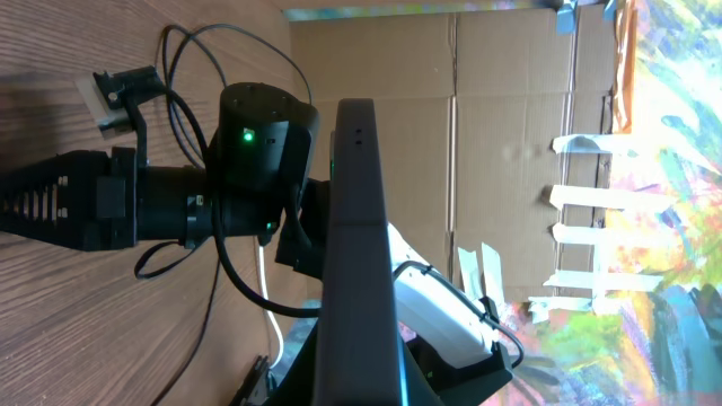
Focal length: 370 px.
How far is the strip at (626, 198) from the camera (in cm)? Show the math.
Physical size ≈ 34.9 cm
Edge pixels: (549, 197), (675, 200)
Apparent size = √((675 − 549)² + (200 − 197)²) = 126 px
Distance from the camera = focal length × physical size / apparent size = 370 × 34.9 / 126 = 102.5 cm
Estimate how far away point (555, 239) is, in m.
1.04
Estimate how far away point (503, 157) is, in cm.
100.9
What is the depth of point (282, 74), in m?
0.92
